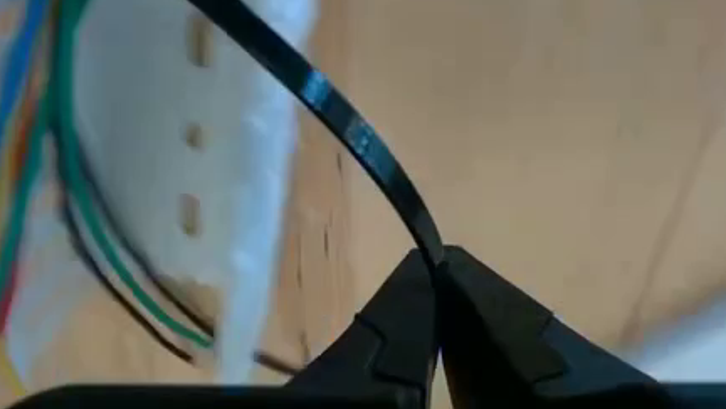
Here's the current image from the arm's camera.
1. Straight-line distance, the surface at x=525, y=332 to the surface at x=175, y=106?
The distance is about 9.5 cm.
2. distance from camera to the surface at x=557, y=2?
I'd say 10.7 cm.
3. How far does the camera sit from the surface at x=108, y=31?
Looks like 12.1 cm.
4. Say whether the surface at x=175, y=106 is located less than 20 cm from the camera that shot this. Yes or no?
yes
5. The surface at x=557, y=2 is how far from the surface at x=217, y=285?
I get 11.5 cm.
